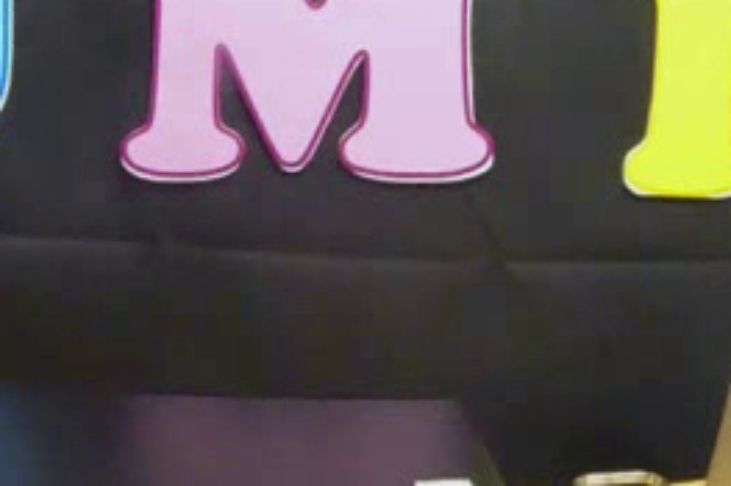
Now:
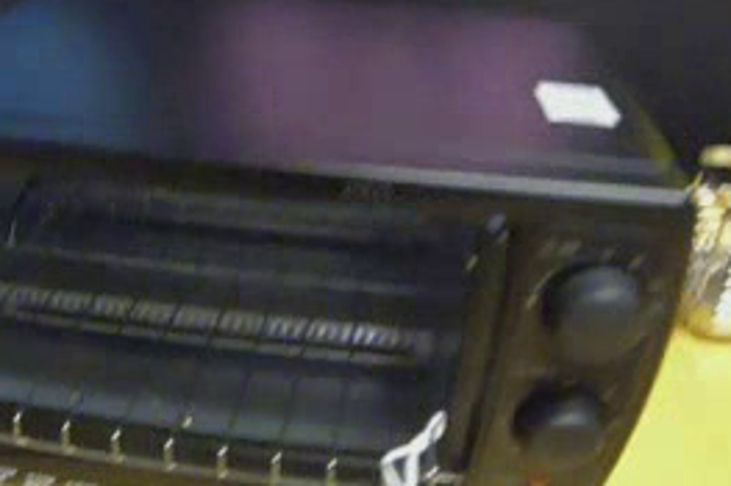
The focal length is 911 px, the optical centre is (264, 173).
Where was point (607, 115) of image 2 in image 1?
out of view
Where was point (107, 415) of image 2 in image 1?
out of view
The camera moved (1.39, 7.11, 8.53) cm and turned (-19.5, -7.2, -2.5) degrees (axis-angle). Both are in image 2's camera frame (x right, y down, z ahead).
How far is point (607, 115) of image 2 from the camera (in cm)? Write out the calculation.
Same point in image 1: out of view, so can't triangulate
Estimated depth: about 34.6 cm
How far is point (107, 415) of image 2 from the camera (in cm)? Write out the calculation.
Same point in image 1: out of view, so can't triangulate
Estimated depth: about 38.5 cm
